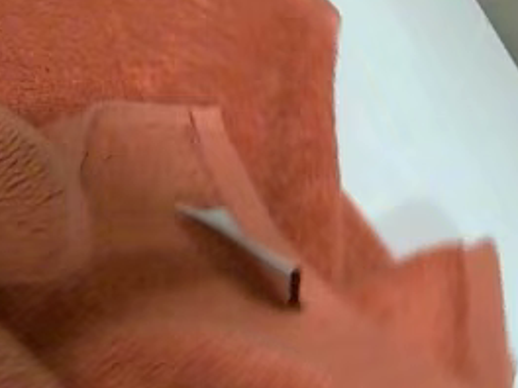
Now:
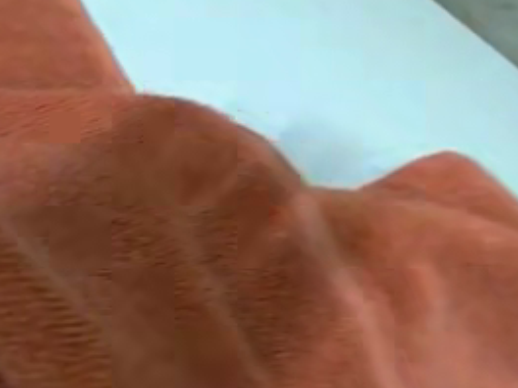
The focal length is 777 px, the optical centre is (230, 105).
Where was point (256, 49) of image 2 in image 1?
[422, 191]
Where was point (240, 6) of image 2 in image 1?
[421, 144]
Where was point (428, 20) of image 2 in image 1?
out of view
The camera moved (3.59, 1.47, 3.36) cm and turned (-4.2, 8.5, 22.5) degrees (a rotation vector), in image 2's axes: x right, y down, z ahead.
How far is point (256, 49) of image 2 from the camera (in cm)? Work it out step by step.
Same point in image 1: (422, 191)
Lens distortion: small
Without the rotation = (422, 191) rotated by (4.2, -8.5, -22.5) degrees = (312, 78)
Shift in x = 312 − 256 = 56 px
Pixels from centre = 312 − 230 = 82 px
Depth = (focal length × move right − pixels from centre × move ahead) ÷ shift = (777 × 3.59 − 82 × 3.36) ÷ 56 = (2789.43 − 275.52) ÷ 56 = 2513.91 ÷ 56 = 44.9 cm
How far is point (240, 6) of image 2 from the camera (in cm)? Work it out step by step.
Same point in image 1: (421, 144)
Lens distortion: small
Without the rotation = (421, 144) rotated by (4.2, -8.5, -22.5) degrees = (295, 36)
Shift in x = 295 − 240 = 55 px
Pixels from centre = 295 − 230 = 65 px
Depth = (focal length × move right − pixels from centre × move ahead) ÷ shift = (777 × 3.59 − 65 × 3.36) ÷ 55 = (2789.43 − 218.4) ÷ 55 = 2571.03 ÷ 55 = 46.7 cm
